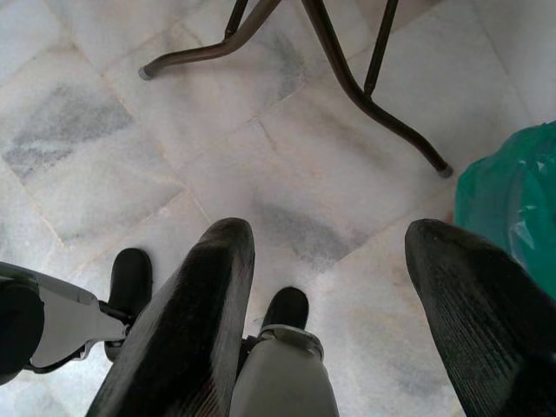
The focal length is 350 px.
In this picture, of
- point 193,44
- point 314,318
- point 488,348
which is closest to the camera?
point 488,348

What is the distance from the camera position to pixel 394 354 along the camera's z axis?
62.1 centimetres

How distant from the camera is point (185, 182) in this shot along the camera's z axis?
26.56 inches

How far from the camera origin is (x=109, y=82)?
0.71m

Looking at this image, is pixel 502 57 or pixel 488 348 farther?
pixel 502 57

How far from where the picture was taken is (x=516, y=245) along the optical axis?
379mm

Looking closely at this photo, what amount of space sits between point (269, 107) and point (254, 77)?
0.07 meters

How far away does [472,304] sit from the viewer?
0.215 feet

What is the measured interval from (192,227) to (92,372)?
1.005ft

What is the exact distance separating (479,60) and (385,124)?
322 mm

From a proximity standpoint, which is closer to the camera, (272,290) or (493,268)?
(493,268)

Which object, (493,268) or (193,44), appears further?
(193,44)

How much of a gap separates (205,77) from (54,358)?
0.55m

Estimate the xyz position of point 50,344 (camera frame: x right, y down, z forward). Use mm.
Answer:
(-231, 140, 353)

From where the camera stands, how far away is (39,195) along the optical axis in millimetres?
674

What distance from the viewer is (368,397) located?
0.61m

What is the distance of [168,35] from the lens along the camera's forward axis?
73.1cm

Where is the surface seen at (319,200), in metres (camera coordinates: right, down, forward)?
(0.075, -0.010, 0.669)

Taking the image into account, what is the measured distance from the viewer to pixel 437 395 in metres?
0.61

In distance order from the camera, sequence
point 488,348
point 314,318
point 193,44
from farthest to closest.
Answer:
point 193,44
point 314,318
point 488,348

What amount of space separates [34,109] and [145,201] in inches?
12.10

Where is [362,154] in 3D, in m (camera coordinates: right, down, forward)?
(0.161, -0.100, 0.682)

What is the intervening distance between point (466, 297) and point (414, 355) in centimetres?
63.8
